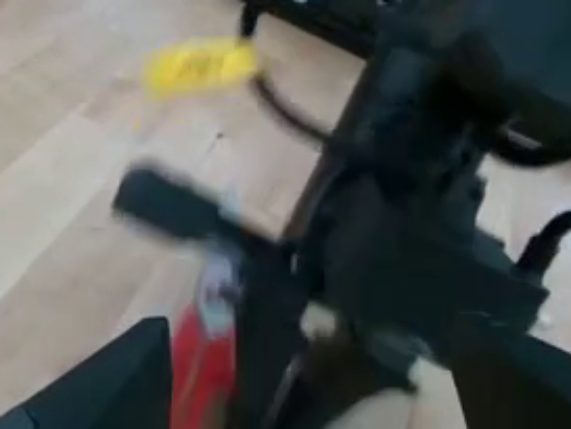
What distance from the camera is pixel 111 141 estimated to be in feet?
1.27

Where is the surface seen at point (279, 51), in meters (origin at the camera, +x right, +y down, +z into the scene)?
(-0.006, -0.127, 0.531)

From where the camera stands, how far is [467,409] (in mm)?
101

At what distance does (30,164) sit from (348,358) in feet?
0.68

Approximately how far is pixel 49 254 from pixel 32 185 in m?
0.05

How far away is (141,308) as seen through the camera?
1.020 feet

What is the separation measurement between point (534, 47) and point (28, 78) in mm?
320

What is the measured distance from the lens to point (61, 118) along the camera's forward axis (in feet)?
1.27

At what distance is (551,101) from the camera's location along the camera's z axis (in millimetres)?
174

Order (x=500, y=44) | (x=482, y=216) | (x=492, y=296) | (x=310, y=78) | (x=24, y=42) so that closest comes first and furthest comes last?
(x=500, y=44) < (x=492, y=296) < (x=24, y=42) < (x=482, y=216) < (x=310, y=78)

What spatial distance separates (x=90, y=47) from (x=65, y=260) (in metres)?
0.19

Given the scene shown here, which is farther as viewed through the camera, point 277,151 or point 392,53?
point 277,151

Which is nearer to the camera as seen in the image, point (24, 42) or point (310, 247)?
point (310, 247)

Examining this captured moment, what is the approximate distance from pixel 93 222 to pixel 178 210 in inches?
4.99

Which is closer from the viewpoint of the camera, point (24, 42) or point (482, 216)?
point (24, 42)

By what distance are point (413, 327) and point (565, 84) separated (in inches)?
3.04

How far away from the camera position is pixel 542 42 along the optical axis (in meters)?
0.17

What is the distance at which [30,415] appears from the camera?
0.07 meters

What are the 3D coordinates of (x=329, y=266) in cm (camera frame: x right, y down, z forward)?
(1.3, 1.6, 21.3)

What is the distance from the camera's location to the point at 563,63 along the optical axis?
172 millimetres

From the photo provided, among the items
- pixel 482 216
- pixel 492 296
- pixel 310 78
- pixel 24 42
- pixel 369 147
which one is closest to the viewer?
pixel 492 296

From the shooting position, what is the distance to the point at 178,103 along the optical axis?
17.22 inches

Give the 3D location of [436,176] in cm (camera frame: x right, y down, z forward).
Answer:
(4.6, -1.2, 21.1)
